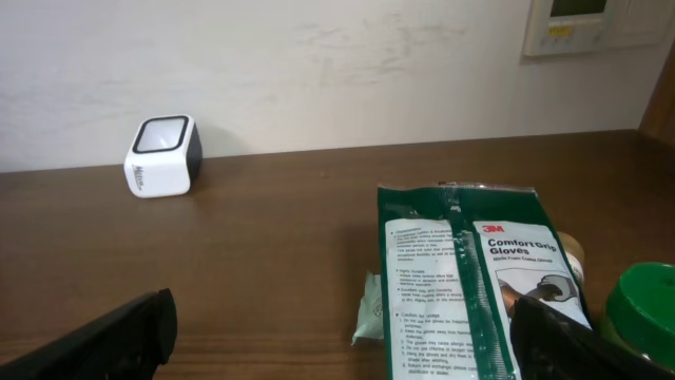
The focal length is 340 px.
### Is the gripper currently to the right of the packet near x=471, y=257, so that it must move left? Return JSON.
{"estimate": false}

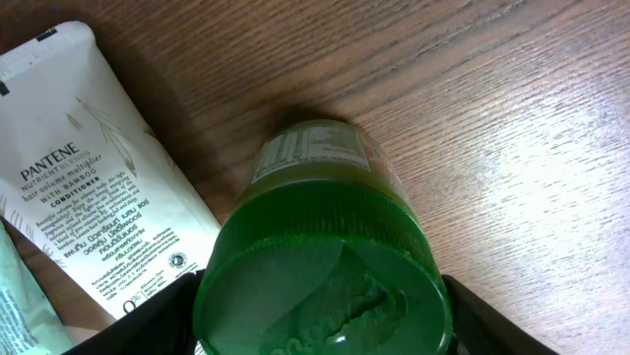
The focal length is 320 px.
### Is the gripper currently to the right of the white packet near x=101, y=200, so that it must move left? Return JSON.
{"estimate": true}

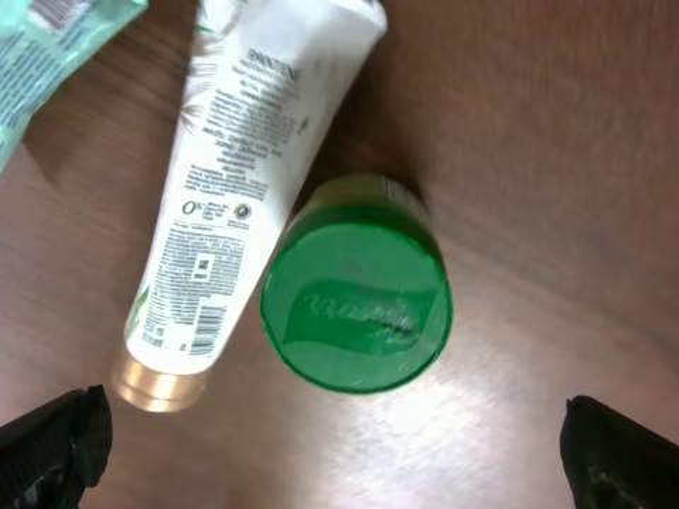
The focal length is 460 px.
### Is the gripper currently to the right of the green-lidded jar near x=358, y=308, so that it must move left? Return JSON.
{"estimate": false}

